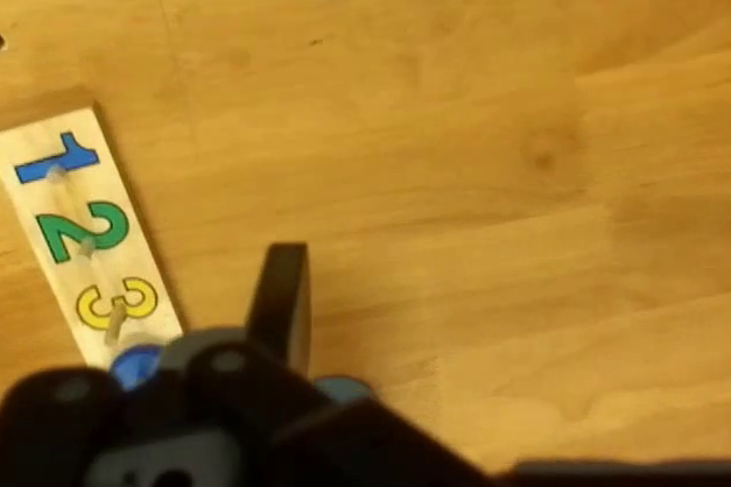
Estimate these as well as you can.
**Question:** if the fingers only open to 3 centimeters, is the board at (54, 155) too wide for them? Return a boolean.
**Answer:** True

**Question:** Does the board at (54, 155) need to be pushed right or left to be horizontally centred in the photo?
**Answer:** Right.

